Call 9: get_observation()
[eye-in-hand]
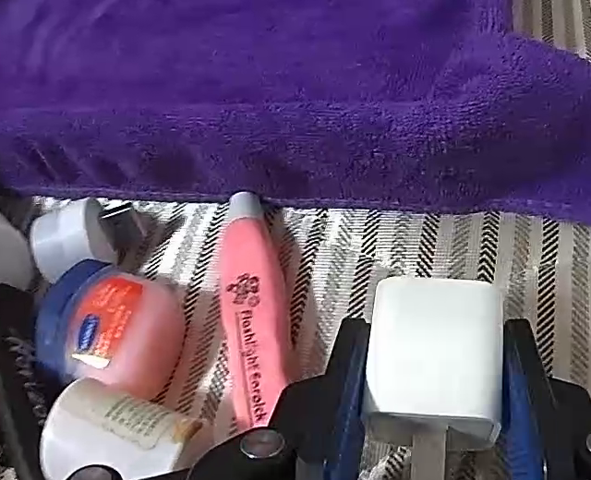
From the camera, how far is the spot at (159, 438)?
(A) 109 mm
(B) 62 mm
A
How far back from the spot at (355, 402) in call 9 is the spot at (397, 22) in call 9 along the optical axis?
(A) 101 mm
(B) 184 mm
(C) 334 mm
A
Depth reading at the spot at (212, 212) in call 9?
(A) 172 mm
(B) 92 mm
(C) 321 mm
A
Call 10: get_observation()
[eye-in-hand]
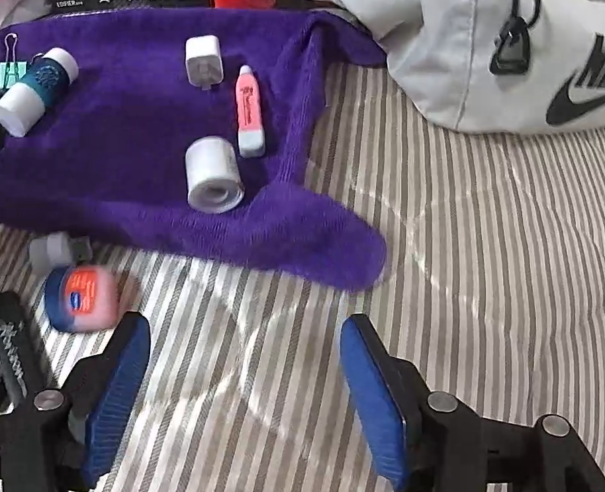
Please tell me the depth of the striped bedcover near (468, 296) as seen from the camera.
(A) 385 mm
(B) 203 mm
B
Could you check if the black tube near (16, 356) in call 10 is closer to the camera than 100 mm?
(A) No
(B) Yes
A
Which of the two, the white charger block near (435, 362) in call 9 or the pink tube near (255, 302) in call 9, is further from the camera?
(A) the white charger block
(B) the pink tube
B
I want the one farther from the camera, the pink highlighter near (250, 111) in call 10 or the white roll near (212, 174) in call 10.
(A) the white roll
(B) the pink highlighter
B
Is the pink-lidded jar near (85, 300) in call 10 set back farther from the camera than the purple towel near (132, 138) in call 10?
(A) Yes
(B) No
B
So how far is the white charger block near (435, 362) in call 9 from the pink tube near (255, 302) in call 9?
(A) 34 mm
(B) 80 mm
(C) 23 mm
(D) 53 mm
D
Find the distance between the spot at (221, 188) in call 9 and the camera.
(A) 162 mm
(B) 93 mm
A
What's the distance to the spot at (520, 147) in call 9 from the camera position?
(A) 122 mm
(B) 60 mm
A
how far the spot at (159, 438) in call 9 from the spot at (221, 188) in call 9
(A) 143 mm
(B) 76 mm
B
